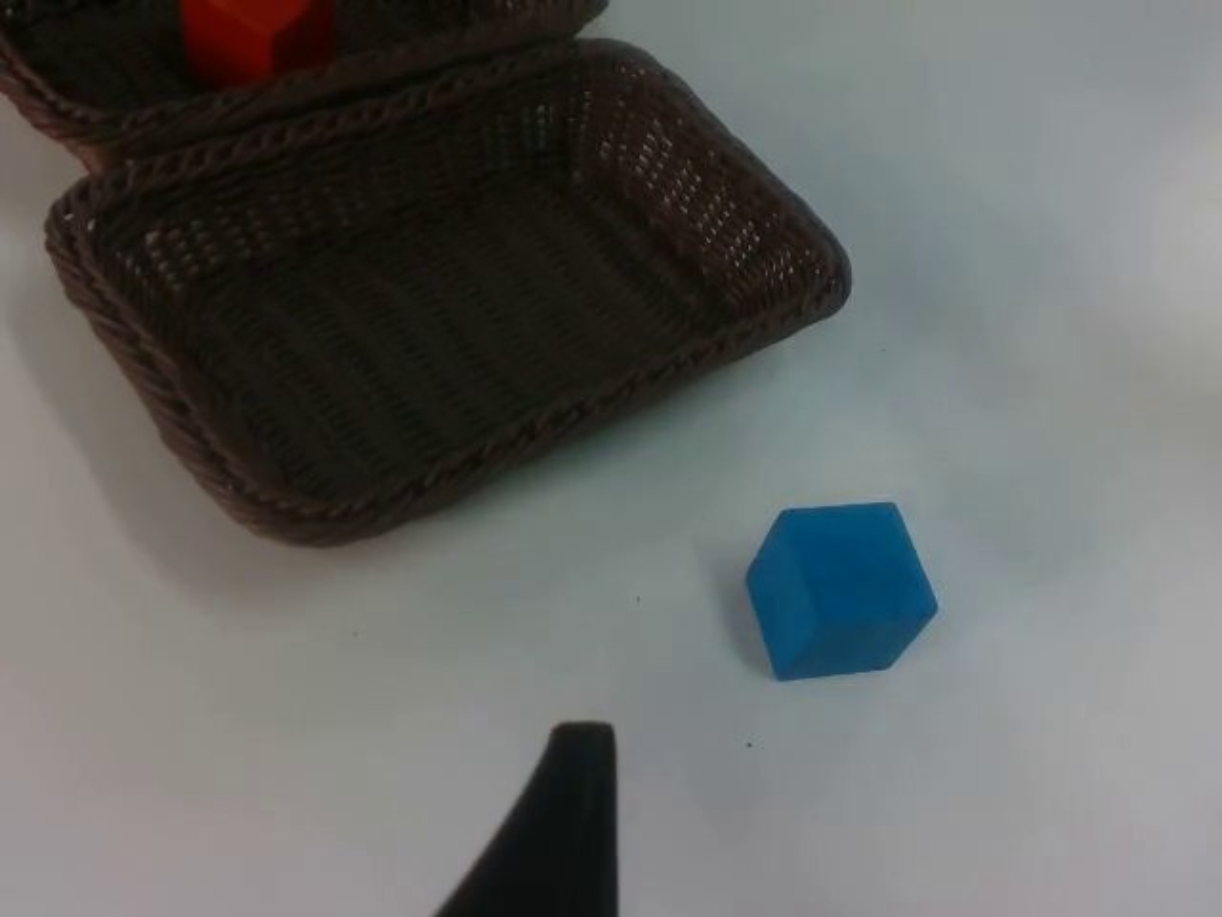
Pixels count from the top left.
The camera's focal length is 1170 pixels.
gripper aperture needed for the blue cube?
Answer:
2.8 in
How far is the blue cube from me, looking through this camera?
Answer:
16.8 in
